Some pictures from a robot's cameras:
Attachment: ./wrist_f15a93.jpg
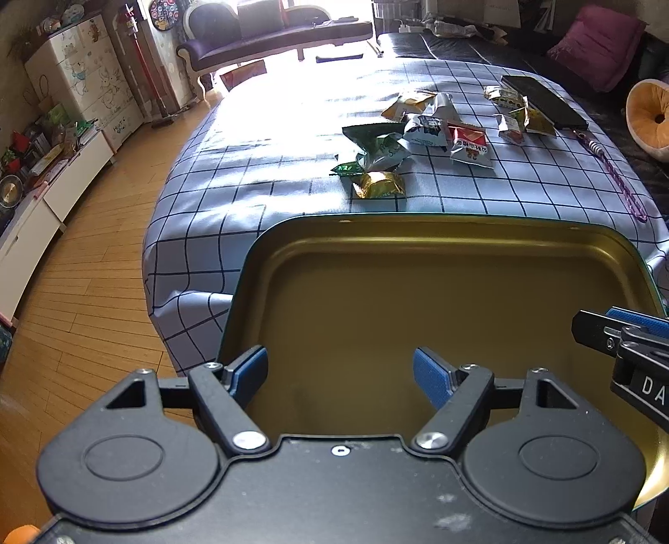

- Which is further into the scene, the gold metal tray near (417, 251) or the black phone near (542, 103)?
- the black phone
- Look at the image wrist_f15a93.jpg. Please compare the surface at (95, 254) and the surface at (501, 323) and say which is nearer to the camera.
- the surface at (501, 323)
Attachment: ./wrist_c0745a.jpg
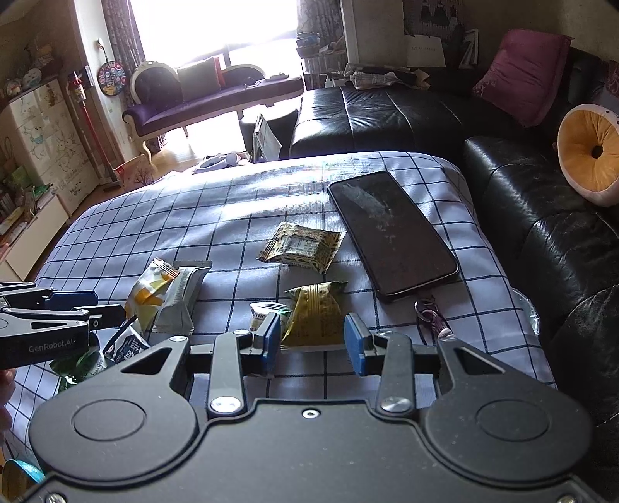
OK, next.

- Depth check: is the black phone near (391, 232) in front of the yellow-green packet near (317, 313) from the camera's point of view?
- no
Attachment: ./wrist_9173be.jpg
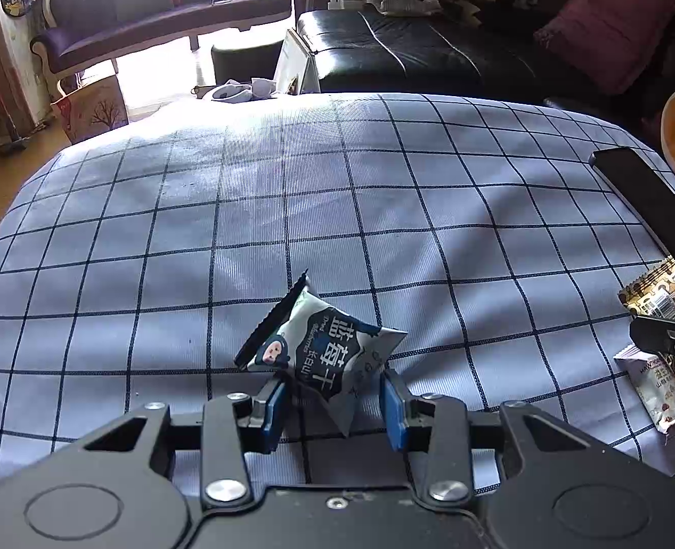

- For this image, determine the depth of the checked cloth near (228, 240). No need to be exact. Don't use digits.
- twenty centimetres
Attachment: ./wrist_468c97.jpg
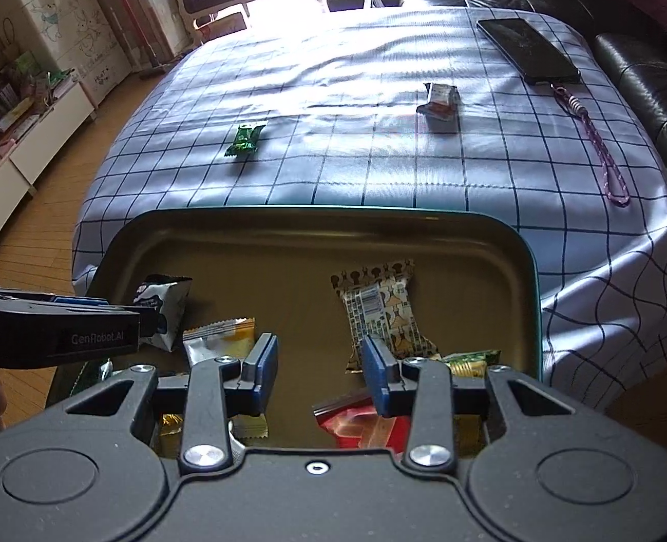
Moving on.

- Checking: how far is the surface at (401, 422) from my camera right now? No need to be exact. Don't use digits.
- eighteen centimetres
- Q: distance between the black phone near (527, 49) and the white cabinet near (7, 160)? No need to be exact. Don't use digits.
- two hundred twenty-eight centimetres
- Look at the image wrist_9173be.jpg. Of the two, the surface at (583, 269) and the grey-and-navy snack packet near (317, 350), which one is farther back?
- the surface at (583, 269)
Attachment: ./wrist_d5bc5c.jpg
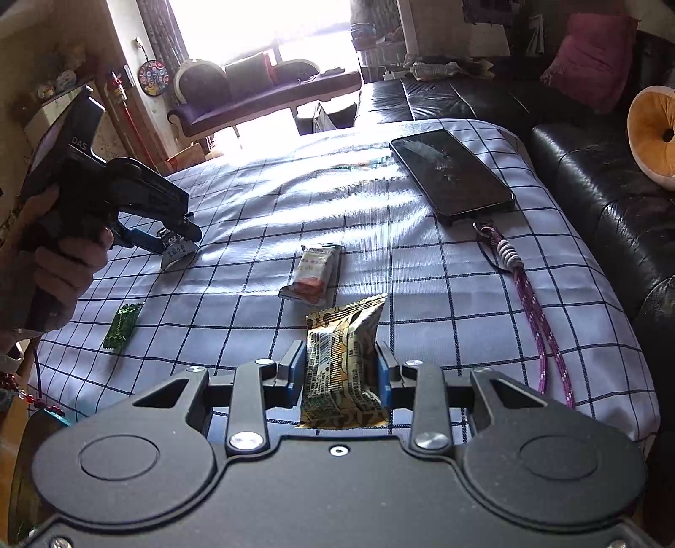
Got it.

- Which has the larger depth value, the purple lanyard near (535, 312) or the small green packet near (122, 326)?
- the small green packet
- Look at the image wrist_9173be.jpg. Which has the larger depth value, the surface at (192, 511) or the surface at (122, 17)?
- the surface at (122, 17)
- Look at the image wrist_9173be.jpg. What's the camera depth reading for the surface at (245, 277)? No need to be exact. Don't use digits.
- nineteen centimetres
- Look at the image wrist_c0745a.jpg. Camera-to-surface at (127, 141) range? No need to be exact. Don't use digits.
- two hundred eleven centimetres
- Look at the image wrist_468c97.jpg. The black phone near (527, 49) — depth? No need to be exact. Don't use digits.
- thirty-seven centimetres
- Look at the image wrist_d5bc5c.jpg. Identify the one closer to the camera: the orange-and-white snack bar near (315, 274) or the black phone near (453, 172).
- the orange-and-white snack bar
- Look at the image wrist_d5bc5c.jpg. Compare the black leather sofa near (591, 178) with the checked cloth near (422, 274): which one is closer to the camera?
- the checked cloth
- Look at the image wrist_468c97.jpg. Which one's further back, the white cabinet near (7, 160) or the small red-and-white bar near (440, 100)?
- the white cabinet
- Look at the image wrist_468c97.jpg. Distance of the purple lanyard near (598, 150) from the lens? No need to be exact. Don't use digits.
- twenty-seven centimetres
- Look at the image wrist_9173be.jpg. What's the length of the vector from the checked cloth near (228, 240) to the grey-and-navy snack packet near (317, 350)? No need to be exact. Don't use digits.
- ten centimetres
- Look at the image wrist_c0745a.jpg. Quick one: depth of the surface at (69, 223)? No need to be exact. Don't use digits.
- one hundred seventy-four centimetres
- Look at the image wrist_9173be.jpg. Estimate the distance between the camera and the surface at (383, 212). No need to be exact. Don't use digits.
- twenty-two centimetres
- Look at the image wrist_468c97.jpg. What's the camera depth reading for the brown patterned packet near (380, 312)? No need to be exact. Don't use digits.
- twenty-one centimetres
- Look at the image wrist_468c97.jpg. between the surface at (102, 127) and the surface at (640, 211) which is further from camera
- the surface at (102, 127)
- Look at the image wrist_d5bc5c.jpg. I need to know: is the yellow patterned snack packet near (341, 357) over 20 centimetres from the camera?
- no
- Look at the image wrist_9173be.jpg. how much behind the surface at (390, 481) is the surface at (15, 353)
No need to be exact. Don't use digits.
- two centimetres
